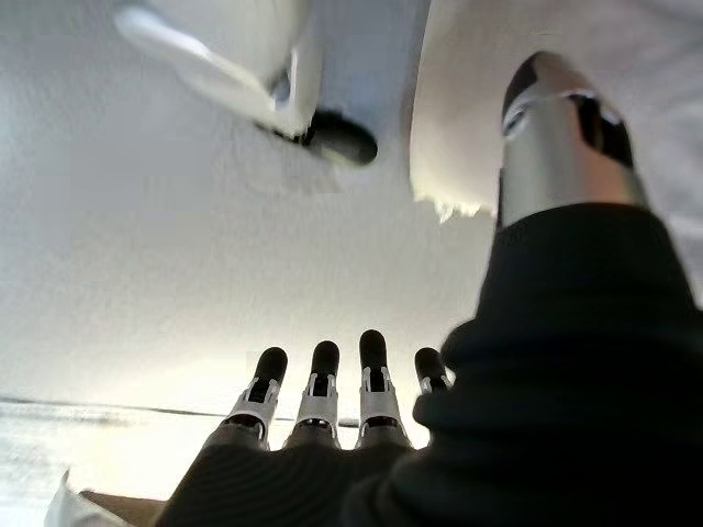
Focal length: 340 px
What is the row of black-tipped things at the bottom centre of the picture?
They look like the fingers of my own robotic hand.
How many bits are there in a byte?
Eight bits
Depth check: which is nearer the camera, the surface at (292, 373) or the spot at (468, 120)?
spot at (468, 120)
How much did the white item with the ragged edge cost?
I can't tell its price from the photo.
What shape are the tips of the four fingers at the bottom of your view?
They are rounded, like small domes.
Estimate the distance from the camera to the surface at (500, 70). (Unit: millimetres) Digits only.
301
